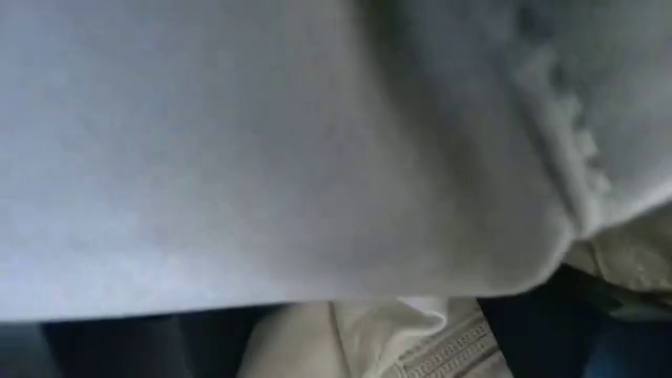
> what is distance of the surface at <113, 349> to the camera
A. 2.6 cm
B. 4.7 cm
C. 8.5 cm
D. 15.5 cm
B. 4.7 cm
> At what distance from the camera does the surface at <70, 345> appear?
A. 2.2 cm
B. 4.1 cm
B. 4.1 cm
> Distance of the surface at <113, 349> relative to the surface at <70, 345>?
0.8 cm
